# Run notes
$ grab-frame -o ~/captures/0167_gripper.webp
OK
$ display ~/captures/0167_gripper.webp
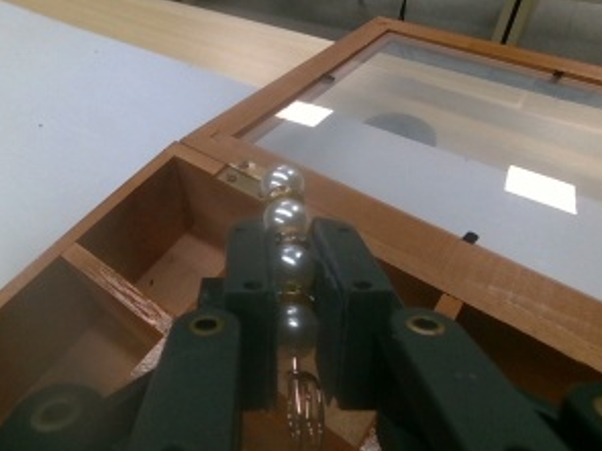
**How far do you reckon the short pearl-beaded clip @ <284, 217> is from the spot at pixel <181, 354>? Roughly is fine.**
4 centimeters

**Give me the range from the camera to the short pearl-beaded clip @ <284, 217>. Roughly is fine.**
9 centimeters

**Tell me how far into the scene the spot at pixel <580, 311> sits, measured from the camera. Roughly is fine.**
15 centimeters

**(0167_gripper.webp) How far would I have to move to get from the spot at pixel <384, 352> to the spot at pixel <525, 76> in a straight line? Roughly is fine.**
26 centimeters

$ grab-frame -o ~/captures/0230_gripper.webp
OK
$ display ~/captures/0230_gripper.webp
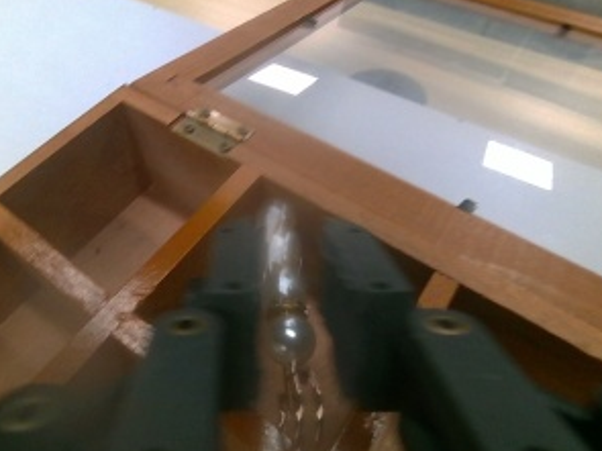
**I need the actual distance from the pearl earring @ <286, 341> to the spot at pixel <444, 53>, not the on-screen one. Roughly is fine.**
23 centimeters

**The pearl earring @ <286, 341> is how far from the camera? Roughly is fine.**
8 centimeters

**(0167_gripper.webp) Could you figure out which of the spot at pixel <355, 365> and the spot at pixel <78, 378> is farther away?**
the spot at pixel <78, 378>

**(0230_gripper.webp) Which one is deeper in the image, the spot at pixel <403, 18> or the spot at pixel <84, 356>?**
the spot at pixel <403, 18>

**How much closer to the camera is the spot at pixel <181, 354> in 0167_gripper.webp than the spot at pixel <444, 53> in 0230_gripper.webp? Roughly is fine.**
20 centimeters

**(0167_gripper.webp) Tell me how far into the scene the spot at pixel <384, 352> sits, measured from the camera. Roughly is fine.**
7 centimeters

